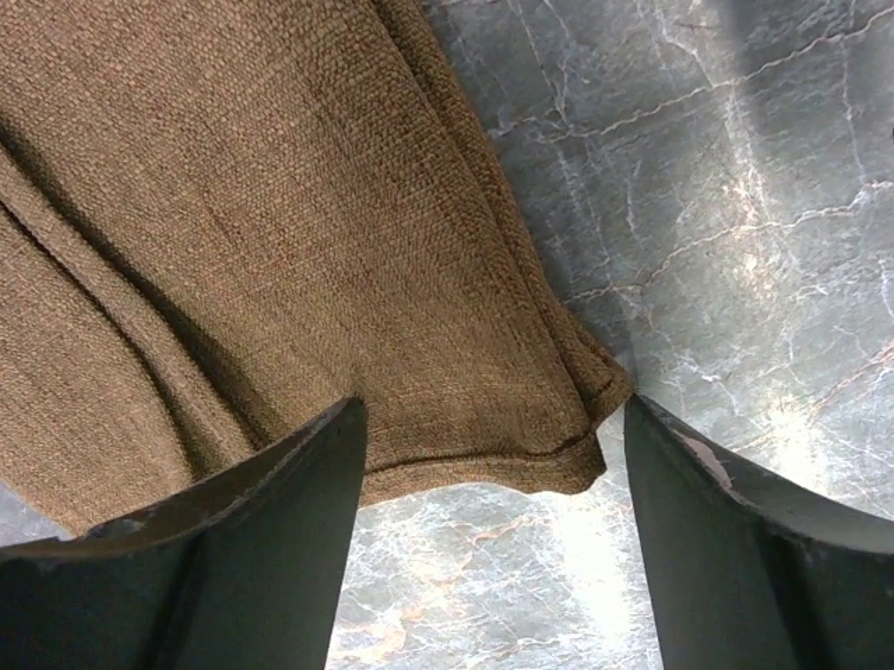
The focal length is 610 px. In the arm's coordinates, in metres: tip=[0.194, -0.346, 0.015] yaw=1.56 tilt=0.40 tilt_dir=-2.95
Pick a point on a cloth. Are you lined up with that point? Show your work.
Cloth: at (213, 233)
Going straight down, the gripper lands at: (492, 412)
Offset right in the image: about -0.059 m
Offset up in the image: about 0.046 m
Image right, in the arm's axes = (cos(yaw), sin(yaw)) = (cos(1.56), sin(1.56)) = (0.011, 1.000)
Image up, in the arm's axes = (-sin(yaw), cos(yaw)) = (-1.000, 0.011)
Move = offset right * image right + offset up * image up = -0.059 * (0.011, 1.000) + 0.046 * (-1.000, 0.011) = (-0.047, -0.058) m
Target = tip + move = (0.194, -0.346) + (-0.047, -0.058) = (0.147, -0.404) m
Distance to move = sqrt((-0.047)^2 + (-0.058)^2) = 0.075 m
Lined up (within 0.02 m)? 0.075 >= 0.02, so no
